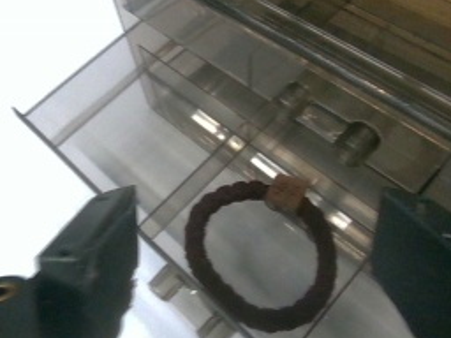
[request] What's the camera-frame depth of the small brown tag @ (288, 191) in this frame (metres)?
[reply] 0.155m.
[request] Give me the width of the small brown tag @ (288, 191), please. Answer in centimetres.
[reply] 1.3cm.
